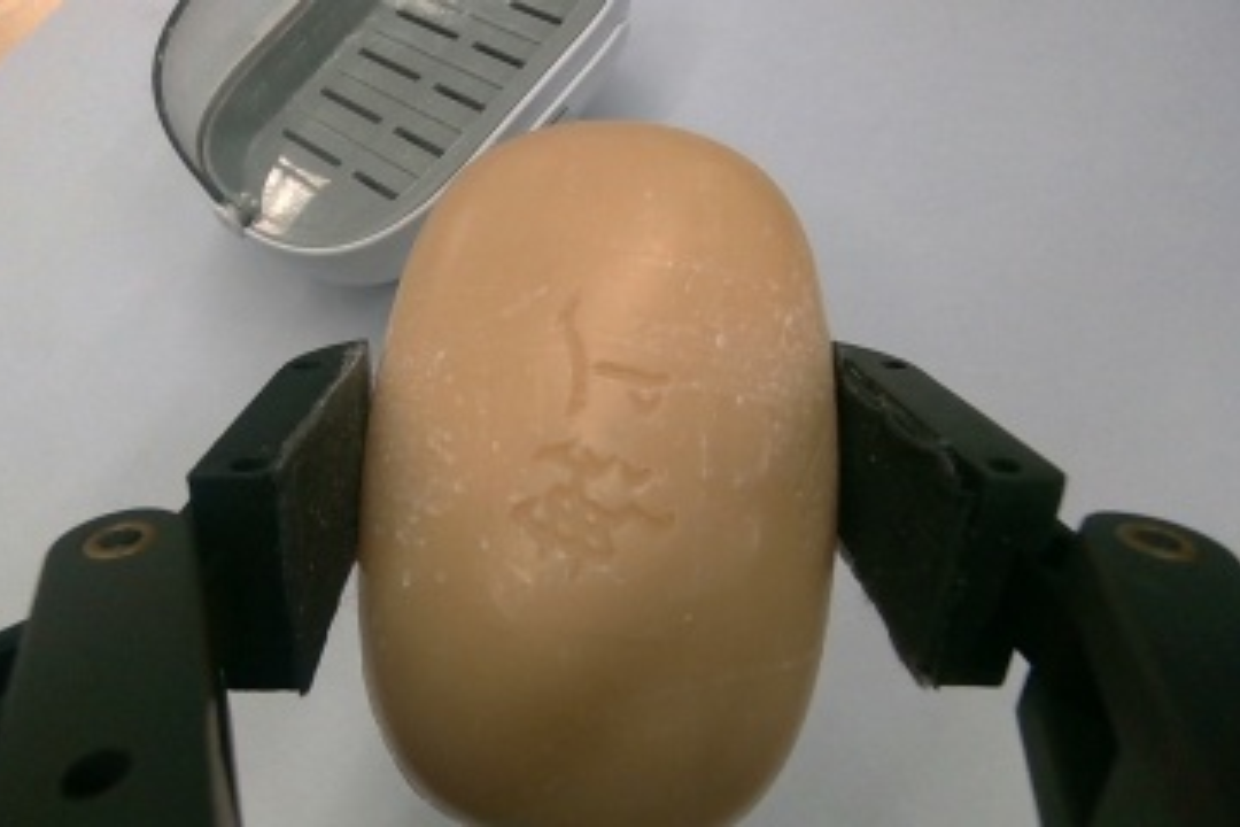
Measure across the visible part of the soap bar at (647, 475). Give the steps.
Physical size ≈ 5.8 cm
Opposite edges: (366, 475), (835, 475)
Size in the image = 835 − 366 = 469 px
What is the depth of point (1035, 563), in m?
0.073
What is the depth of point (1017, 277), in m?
0.218
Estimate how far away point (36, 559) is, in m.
0.211
